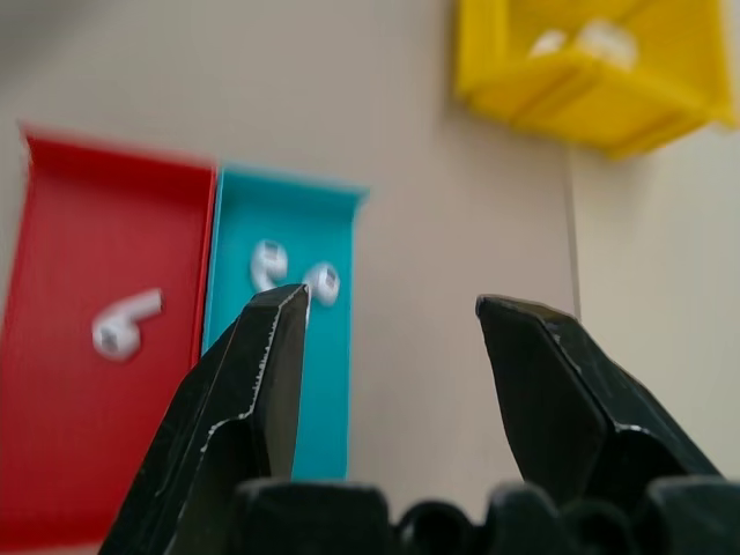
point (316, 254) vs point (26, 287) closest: Point (26, 287).
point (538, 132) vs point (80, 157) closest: Point (80, 157).
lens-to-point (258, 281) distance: 21.7 cm.
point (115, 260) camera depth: 19.9 cm.
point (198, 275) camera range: 20.8 cm.
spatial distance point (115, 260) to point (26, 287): 3.4 cm.
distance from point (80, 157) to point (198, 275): 6.7 cm.
